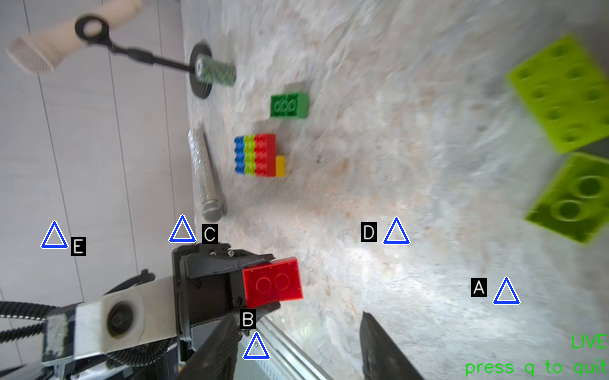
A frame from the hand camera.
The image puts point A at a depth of 183 millimeters.
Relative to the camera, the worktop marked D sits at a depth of 246 millimeters.
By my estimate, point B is 507 millimeters from the camera.
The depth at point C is 747 millimeters.
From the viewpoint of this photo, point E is 542 millimeters away.
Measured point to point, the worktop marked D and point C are 719 millimeters apart.
